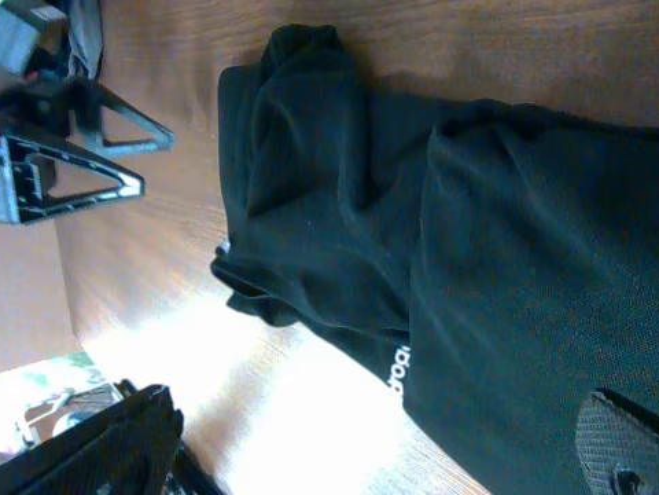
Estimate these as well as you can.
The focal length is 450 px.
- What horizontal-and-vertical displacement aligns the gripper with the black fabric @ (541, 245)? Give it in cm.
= right: 6.0, up: 0.3
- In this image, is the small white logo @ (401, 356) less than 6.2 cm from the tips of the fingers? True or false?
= false
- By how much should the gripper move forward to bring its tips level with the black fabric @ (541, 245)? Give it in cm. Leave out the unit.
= 7.8
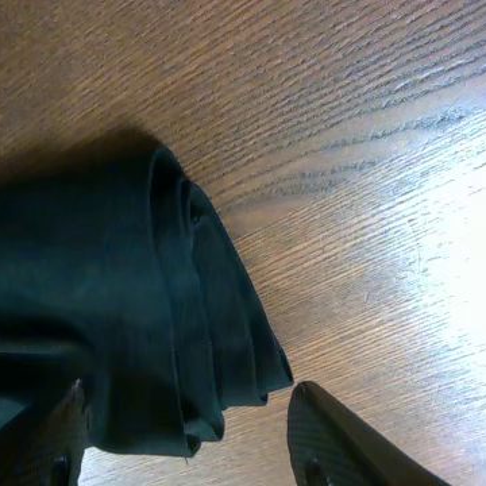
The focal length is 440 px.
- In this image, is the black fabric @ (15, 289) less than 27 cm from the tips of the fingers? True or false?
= true
